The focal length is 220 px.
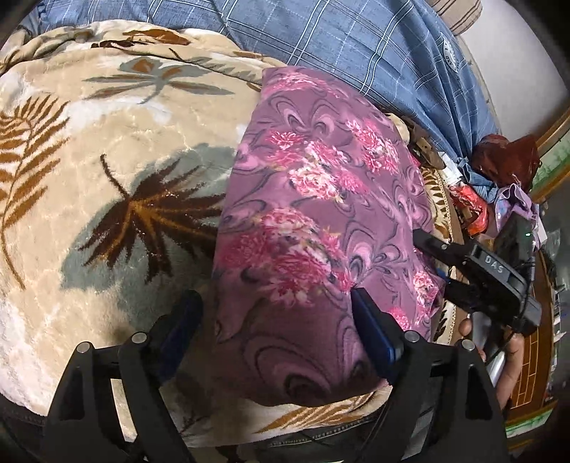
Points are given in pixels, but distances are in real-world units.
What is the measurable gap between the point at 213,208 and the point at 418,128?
1.717 feet

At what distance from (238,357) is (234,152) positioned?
149mm

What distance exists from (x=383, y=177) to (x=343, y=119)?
0.206 feet

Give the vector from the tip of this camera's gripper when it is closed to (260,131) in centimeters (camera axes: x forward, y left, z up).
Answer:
(1.3, 1.0, 10.7)

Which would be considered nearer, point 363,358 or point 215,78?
point 363,358

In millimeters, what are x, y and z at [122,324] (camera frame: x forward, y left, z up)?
(89, 82, -49)

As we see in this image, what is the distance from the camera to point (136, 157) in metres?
0.121

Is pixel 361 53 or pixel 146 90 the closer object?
pixel 146 90

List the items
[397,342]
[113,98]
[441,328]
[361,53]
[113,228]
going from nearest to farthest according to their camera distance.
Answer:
[397,342] → [113,228] → [113,98] → [441,328] → [361,53]

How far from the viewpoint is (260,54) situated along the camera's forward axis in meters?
0.275

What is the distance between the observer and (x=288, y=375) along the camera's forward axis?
0.066 metres

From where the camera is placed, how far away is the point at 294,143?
140mm

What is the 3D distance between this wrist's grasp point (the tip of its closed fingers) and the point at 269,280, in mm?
51

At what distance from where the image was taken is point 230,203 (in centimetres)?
11.6

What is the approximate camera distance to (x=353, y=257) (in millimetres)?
118

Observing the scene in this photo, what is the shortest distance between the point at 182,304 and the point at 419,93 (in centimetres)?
64.5

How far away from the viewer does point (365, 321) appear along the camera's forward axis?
0.273 feet

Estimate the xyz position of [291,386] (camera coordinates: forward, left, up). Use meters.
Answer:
(0.065, -0.006, -0.055)

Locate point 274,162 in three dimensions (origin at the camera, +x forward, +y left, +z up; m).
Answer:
(0.128, 0.000, 0.043)

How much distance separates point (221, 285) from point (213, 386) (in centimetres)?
7.4

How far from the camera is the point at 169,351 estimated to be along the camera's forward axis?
67 mm

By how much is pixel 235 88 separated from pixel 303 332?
272mm

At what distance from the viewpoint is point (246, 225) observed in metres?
0.102

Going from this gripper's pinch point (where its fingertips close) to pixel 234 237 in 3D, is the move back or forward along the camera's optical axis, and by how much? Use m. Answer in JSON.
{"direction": "back", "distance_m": 0.031}

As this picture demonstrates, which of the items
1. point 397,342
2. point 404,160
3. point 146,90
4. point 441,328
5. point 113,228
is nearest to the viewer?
point 397,342

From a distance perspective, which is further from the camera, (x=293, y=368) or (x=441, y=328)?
(x=441, y=328)

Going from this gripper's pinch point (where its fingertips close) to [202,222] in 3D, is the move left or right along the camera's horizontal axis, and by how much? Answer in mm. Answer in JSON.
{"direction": "left", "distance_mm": 46}
